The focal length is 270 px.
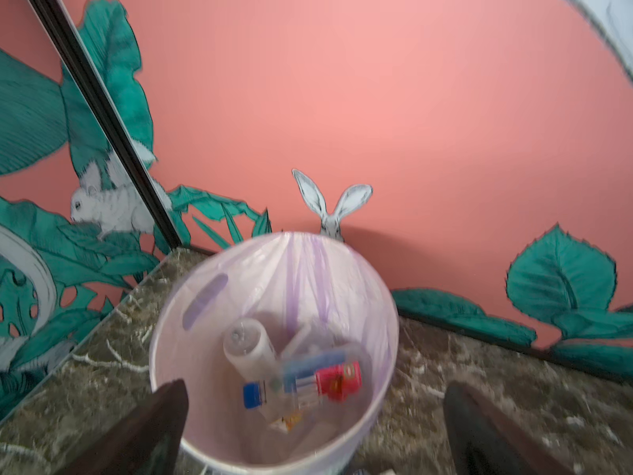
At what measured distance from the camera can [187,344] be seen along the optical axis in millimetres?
325

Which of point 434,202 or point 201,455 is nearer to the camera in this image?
point 201,455

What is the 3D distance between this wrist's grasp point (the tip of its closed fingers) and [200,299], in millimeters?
297

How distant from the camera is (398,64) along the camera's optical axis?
37.8 cm

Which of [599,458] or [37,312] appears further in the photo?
[37,312]

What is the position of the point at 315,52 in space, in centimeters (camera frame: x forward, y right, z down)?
(40.8, -0.1, -25.9)

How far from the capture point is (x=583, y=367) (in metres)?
0.524

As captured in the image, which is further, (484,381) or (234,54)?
(484,381)

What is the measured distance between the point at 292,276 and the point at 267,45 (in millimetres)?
345

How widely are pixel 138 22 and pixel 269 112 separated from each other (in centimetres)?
27.6

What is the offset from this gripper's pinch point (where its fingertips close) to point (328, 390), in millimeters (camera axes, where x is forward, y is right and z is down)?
(289, 19, 156)

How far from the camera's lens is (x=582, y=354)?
53.7 cm

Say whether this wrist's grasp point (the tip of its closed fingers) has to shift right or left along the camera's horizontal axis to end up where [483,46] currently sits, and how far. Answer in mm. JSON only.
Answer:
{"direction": "right", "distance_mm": 206}

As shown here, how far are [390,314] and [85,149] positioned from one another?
0.739 m

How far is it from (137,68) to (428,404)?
32.78 inches

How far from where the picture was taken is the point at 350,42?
15.11 inches

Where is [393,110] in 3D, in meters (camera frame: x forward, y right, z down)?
(0.413, 0.117, -0.180)

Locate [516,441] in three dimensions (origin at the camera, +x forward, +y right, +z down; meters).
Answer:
(0.061, 0.047, 0.045)

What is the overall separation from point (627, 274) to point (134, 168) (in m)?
1.031

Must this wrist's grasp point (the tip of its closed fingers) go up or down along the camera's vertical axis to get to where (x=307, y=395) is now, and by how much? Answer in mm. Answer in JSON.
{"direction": "down", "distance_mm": 164}

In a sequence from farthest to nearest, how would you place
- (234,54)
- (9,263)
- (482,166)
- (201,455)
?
(9,263) → (234,54) → (482,166) → (201,455)

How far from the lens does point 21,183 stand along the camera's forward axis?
52.0cm

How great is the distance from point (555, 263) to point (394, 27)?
0.434m

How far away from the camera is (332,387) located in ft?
1.250

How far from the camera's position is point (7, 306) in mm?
526

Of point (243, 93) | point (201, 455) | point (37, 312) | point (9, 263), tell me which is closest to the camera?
point (201, 455)

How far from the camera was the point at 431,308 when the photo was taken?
62.2 cm
